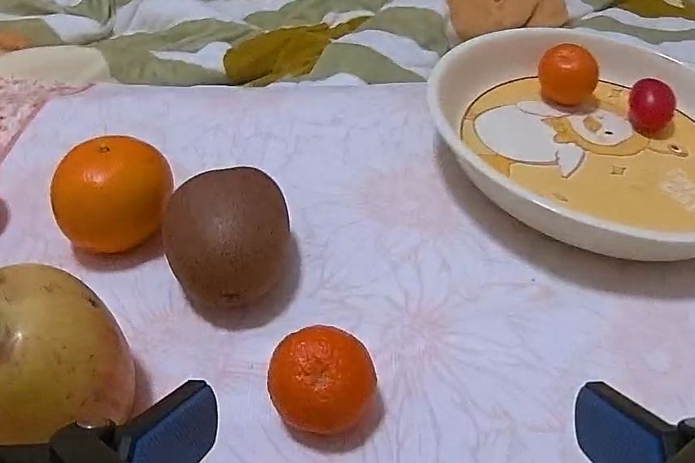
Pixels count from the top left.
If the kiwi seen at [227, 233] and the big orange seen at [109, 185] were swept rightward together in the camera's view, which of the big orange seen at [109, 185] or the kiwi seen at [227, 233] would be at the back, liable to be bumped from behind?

the big orange

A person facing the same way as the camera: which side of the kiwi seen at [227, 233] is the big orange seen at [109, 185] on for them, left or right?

left

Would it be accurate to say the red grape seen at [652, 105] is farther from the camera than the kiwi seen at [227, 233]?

yes

